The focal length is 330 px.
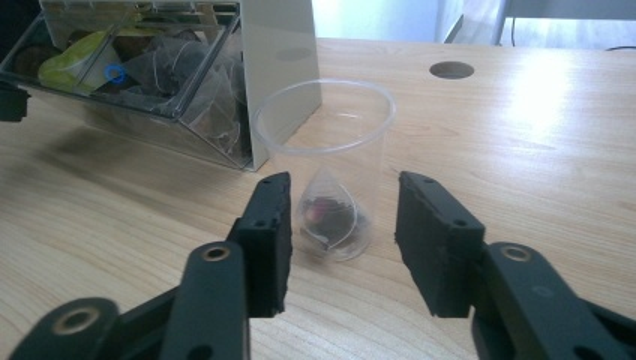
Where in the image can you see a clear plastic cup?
(326, 141)

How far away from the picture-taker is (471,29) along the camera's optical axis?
211.7 centimetres

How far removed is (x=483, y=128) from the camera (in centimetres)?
29.0

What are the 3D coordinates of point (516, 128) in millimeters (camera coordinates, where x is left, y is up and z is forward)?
(-176, 46, 284)

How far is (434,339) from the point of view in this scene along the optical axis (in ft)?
0.53

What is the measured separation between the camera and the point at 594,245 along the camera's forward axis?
191 millimetres

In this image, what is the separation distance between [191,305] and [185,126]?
17.9 centimetres

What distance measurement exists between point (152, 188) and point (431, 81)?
1.008 feet

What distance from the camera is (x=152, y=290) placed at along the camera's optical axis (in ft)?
0.67

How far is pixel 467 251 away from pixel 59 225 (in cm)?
30.1

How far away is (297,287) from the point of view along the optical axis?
193mm

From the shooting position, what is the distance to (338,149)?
13.4 centimetres

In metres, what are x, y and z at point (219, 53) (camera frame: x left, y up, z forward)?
(0.065, 0.086, 0.218)

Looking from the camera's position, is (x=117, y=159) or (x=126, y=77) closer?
(x=126, y=77)

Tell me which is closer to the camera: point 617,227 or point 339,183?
point 339,183

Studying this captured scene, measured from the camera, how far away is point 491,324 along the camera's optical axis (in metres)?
0.07

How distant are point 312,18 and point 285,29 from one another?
0.05 meters

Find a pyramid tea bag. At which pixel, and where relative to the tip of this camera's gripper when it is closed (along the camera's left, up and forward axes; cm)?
(330, 215), offset (0.2, -1.0, 6.0)
